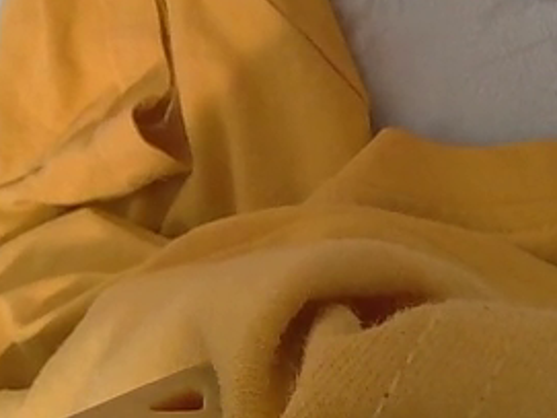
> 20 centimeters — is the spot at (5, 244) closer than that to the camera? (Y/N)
N
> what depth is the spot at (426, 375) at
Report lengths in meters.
About 0.070 meters
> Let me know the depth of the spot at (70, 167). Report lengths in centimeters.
About 26.0 centimeters
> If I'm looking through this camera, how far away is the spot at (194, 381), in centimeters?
About 8.8 centimeters
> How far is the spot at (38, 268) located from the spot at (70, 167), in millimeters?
About 40 millimeters
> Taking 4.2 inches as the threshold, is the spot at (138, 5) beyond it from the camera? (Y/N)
Y
